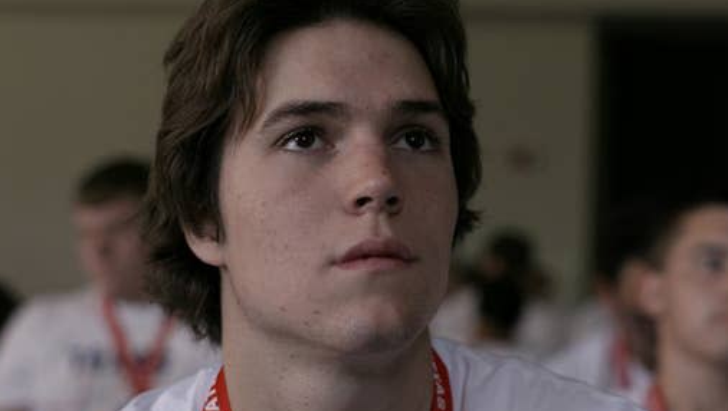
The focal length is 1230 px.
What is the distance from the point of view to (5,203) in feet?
33.4

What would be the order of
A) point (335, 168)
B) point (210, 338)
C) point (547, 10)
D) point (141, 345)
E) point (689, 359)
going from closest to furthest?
point (335, 168) < point (210, 338) < point (689, 359) < point (141, 345) < point (547, 10)

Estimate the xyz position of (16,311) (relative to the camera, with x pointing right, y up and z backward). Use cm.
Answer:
(-197, -60, -698)

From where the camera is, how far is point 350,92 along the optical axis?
198cm

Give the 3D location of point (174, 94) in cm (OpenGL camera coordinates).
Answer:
(-34, 20, -221)

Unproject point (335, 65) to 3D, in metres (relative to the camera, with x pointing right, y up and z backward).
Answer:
(-0.05, 0.23, -2.01)

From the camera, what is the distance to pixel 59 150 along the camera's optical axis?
10.1 metres

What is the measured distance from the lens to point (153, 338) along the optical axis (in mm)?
4425

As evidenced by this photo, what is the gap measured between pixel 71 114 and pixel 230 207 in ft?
27.6

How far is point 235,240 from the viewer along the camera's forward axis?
2.04 meters

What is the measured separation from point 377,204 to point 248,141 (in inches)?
11.1

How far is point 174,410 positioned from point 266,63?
24.8 inches

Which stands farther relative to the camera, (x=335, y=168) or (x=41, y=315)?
(x=41, y=315)

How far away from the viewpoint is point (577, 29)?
1008 cm

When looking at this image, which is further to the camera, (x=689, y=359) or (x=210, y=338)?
(x=689, y=359)

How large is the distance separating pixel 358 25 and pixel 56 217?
8.46 metres

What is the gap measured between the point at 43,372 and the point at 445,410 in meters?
2.75

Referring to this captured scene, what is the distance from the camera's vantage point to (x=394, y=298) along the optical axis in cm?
187

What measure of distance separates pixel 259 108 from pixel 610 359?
3.21 meters

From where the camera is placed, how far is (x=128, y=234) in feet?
13.7

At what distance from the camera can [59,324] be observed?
15.0ft

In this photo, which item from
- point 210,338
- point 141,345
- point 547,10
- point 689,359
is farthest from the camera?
point 547,10
